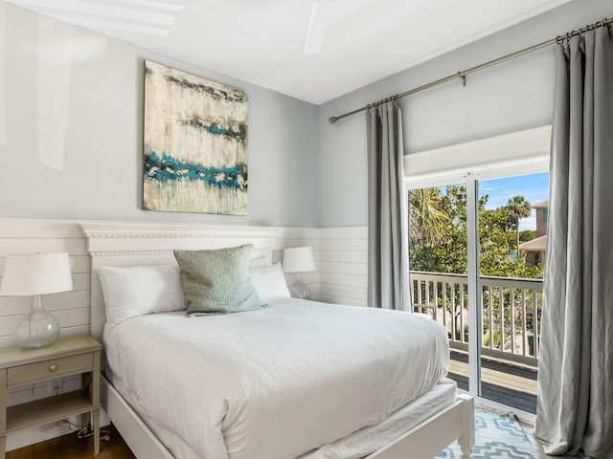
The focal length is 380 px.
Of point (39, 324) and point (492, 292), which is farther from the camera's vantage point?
point (492, 292)

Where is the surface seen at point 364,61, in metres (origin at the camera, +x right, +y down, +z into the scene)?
(0.48, -1.39, 3.15)

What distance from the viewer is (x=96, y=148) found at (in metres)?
2.67

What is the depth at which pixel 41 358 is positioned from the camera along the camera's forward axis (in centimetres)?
200

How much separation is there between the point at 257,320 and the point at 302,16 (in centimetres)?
200

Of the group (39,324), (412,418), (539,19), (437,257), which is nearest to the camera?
(412,418)

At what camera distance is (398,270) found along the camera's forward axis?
125 inches

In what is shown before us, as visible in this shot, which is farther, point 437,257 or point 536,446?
point 437,257

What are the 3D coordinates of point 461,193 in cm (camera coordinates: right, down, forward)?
(123, -29, 303)

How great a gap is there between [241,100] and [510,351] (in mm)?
3018

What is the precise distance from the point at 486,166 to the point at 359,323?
160 centimetres

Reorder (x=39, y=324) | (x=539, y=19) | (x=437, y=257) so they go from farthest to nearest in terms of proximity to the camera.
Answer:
(x=437, y=257), (x=539, y=19), (x=39, y=324)

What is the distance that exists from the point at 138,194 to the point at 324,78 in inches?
75.7

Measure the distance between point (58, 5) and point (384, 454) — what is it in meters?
3.12

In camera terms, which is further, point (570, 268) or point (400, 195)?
point (400, 195)

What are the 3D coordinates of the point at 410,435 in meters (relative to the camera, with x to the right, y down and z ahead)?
(0.46, 0.91, 1.68)

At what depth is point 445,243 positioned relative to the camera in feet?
10.2

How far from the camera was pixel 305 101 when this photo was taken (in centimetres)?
402

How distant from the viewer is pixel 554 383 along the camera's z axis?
7.48 ft

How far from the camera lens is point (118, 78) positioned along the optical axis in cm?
279

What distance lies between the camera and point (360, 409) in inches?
60.8

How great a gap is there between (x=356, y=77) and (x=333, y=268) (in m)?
1.83

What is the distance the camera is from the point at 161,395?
157 centimetres
